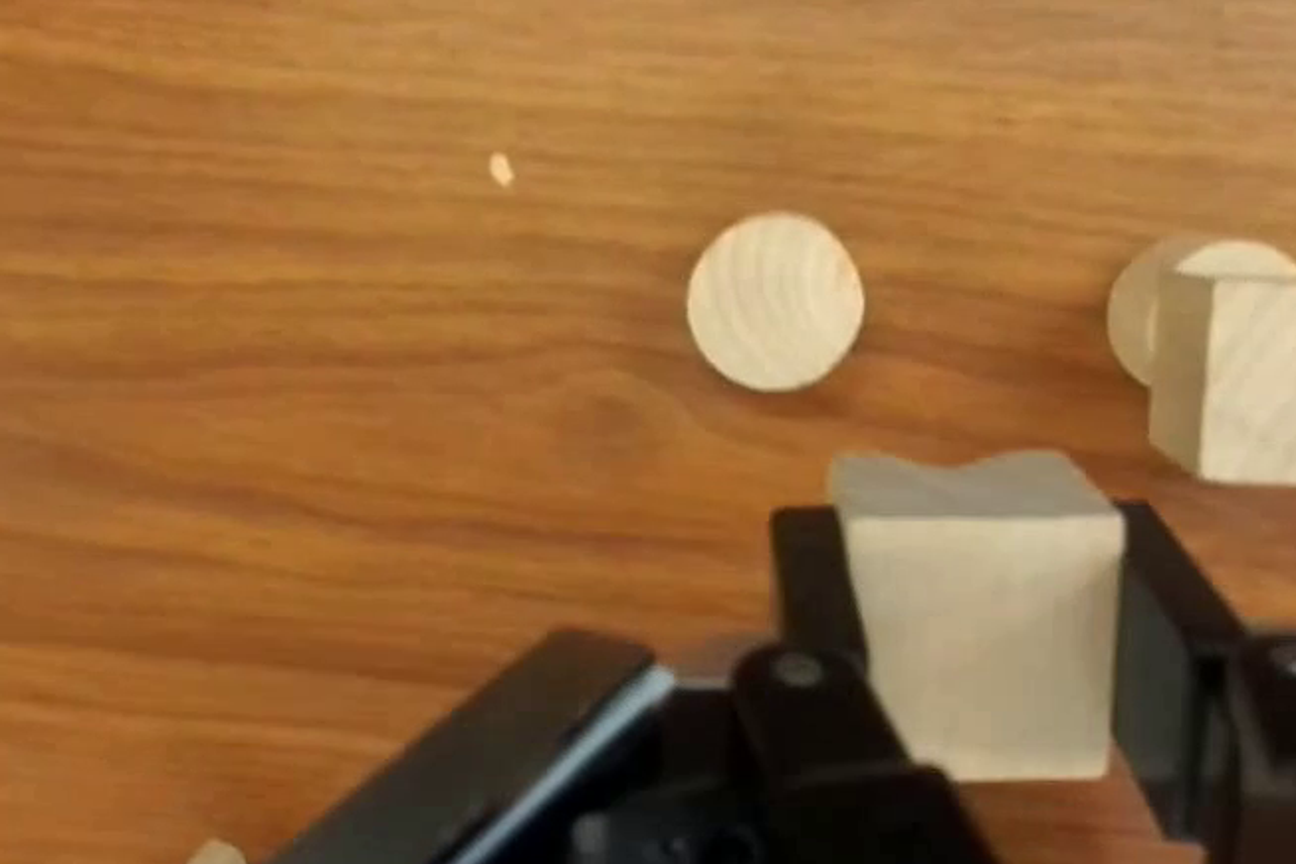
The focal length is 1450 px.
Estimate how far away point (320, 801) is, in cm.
29.8
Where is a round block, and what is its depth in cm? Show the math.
Location: (777, 280)
Opposite edges: (712, 365), (837, 240)
Size in pixels = √((837 - 712)² + (365 - 240)²) = 177 px
Real size ≈ 3.0 cm
Depth = focal length · real size / size in pixels = 1450 · 3.0 / 177 = 24.6 cm
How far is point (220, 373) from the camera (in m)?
0.284
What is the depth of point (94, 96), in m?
0.276
